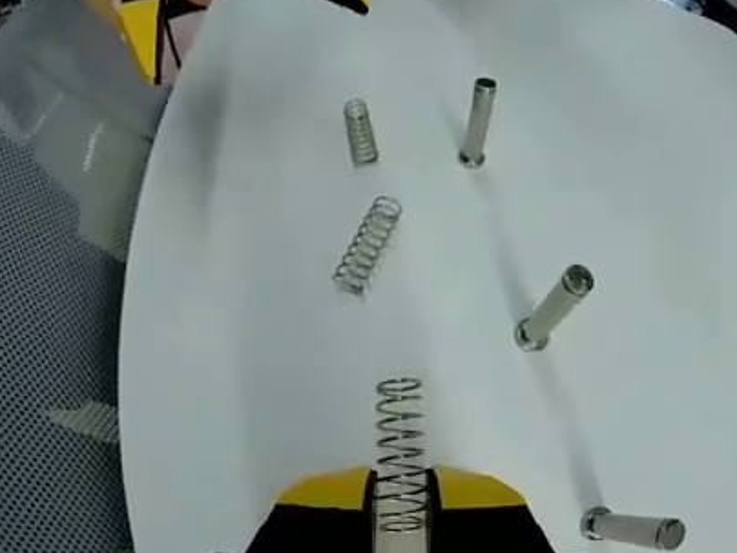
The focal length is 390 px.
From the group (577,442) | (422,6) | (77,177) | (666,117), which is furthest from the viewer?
(422,6)

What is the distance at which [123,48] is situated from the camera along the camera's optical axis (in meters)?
0.260

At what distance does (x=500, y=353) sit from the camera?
0.166 m

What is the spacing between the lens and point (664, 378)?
15.1cm

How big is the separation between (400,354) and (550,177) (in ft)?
0.480

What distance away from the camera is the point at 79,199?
0.693 ft

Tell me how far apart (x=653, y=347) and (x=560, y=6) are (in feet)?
1.574

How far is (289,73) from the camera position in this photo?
28.9 centimetres

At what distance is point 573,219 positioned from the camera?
0.658 feet

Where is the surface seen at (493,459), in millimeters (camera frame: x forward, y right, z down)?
(143, 52, 76)

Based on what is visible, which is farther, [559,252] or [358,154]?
[358,154]

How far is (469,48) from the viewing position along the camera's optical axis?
0.988ft

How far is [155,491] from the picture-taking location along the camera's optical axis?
0.141 m

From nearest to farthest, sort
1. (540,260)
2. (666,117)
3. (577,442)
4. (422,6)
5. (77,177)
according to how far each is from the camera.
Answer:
(577,442) < (540,260) < (77,177) < (666,117) < (422,6)

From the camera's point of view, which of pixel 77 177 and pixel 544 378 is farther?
pixel 77 177

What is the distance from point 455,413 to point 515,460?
0.034 metres

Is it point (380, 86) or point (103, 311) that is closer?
point (103, 311)

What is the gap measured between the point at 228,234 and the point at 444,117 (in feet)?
0.525

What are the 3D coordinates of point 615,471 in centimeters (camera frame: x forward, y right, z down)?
(13.3, 11.2, 8.8)

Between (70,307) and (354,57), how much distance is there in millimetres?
288

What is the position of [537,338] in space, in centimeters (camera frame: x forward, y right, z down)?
(15.9, 7.5, 2.7)

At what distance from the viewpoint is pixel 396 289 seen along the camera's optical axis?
0.185 metres

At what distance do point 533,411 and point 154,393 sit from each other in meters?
0.180
